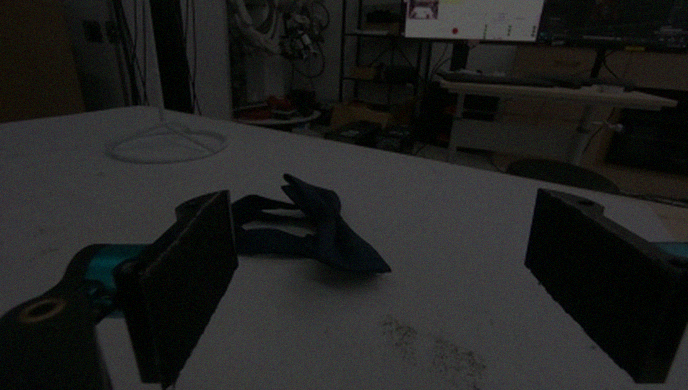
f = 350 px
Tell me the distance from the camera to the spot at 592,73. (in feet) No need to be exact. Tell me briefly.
Depth: 5ft.

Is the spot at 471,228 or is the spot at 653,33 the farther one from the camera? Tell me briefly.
The more distant is the spot at 653,33.

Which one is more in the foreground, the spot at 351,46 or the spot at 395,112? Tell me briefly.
The spot at 395,112 is nearer the lens.

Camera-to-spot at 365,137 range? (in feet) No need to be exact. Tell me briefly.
The camera is 6ft from the spot at 365,137.

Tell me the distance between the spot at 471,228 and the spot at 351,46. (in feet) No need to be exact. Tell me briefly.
Approximately 11ft.

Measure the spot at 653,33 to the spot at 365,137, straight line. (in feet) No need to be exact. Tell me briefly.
Straight line: 4ft.

